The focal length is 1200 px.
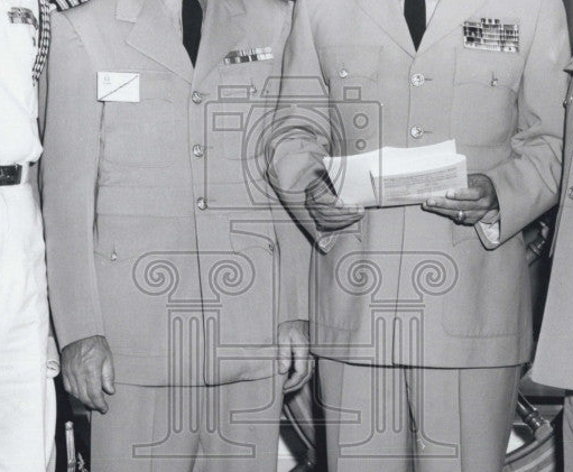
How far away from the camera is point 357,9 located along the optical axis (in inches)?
110

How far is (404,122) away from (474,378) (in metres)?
0.62

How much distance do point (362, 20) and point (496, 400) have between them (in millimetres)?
939

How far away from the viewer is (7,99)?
275 centimetres

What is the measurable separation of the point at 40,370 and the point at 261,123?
0.77 meters

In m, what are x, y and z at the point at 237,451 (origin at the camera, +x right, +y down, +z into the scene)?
(-0.12, 0.50, 2.85)

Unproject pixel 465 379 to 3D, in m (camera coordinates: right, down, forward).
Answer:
(0.42, 0.33, 2.81)

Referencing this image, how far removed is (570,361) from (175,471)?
37.3 inches

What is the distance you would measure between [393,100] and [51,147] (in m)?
0.80

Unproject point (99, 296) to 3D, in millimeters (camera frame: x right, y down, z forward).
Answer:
(-439, 141, 2832)

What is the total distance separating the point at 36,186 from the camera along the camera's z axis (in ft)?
9.30

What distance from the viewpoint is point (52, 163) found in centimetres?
280

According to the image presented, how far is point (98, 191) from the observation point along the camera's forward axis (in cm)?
281

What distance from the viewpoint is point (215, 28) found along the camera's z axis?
9.23 feet

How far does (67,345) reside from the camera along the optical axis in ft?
9.30

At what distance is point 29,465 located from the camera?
111 inches

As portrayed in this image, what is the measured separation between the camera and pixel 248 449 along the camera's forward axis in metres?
2.85

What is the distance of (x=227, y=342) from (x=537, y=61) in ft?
3.23
